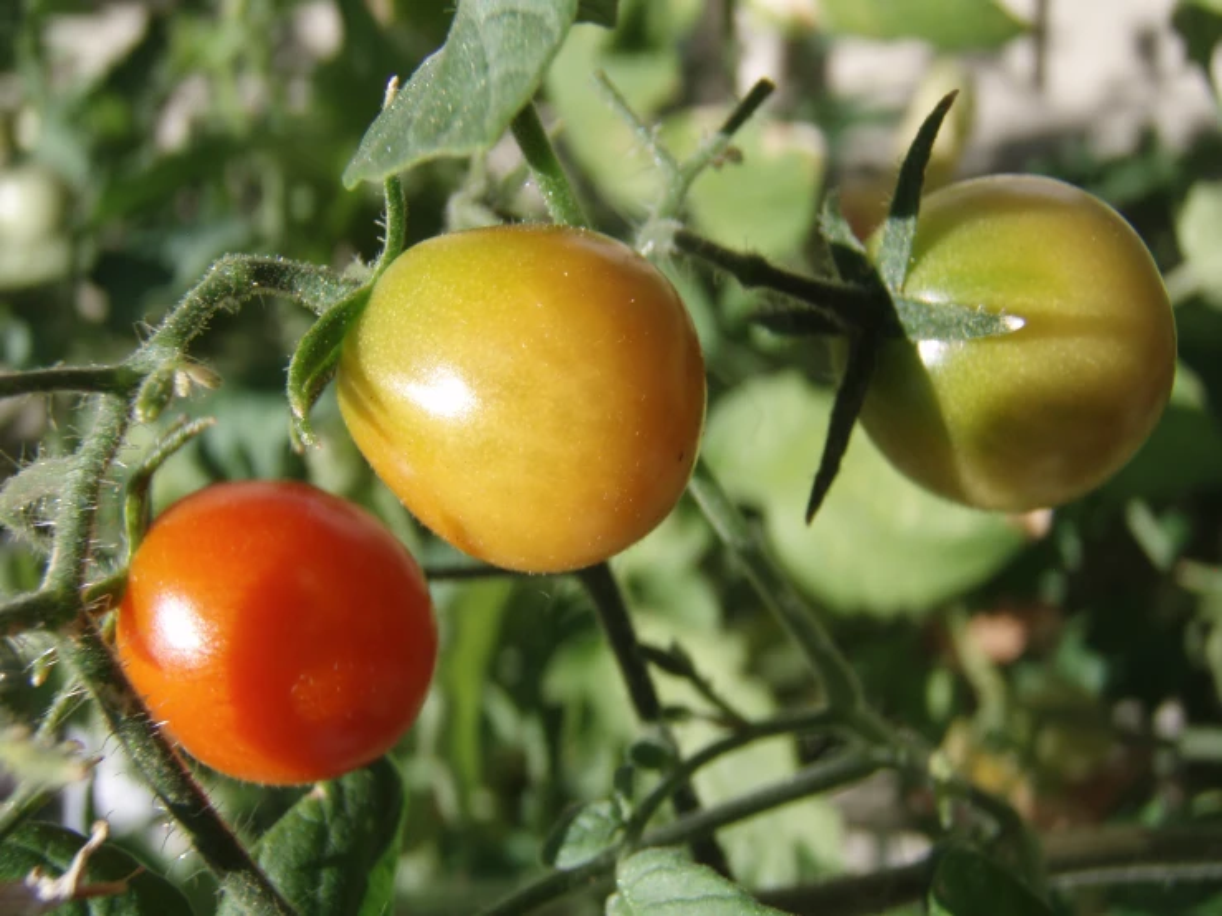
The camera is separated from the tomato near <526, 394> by 5.7 inches.
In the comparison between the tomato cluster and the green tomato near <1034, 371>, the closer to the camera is the tomato cluster.
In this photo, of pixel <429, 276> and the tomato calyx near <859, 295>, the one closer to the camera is pixel <429, 276>.
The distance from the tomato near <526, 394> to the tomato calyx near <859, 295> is 1.6 inches.
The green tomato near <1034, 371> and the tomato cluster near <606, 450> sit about 1.8 inches from each other.
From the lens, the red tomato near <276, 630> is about 6.2 inches away.
